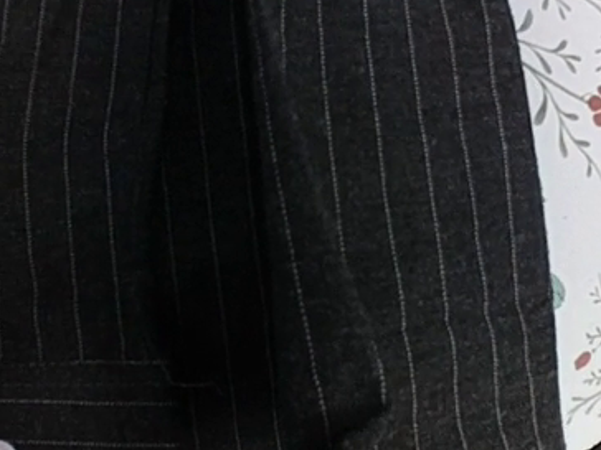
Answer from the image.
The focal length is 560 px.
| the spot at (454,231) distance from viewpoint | 6.3 in |
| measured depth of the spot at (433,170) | 6.2 in |
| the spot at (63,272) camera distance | 5.8 in |
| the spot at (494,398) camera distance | 6.3 in |
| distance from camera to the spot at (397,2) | 6.3 in |
